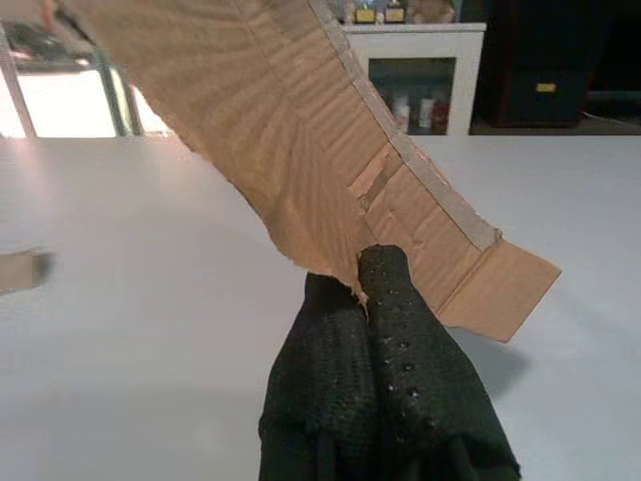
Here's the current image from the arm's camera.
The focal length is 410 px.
Is the point at (382, 309) further back in the scene than the point at (459, 242)?
No.
The point at (382, 309) from the point at (585, 365), distance? (Unit: inches) Reply in plain English.
Best guess: 7.5in.
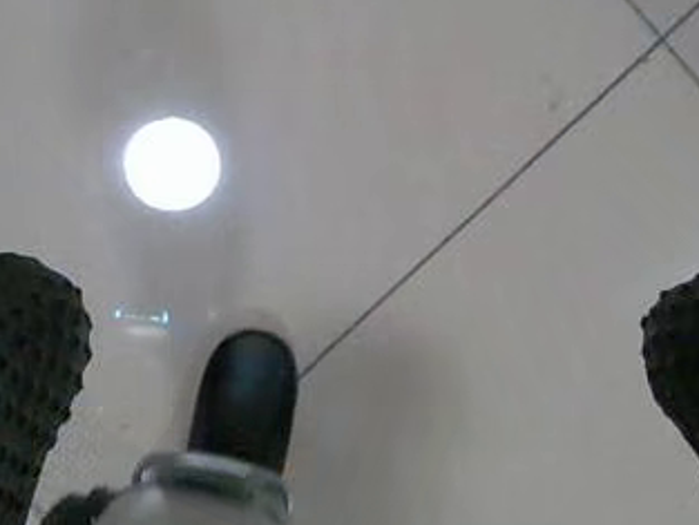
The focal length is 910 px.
The point at (83, 173) from the point at (382, 237), distance? (Unit: inches) Reply in plain English.
Best guess: 8.1in.
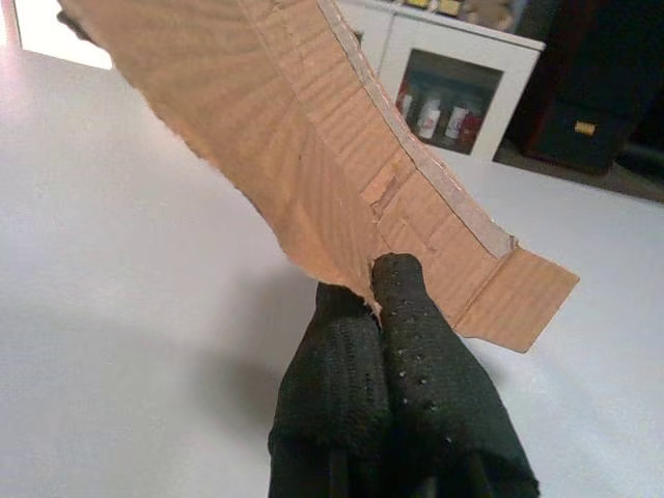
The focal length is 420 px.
The point at (65, 473) from the point at (327, 115), distance? (Unit: inches) Reply in plain English.
Best guess: 5.8in.
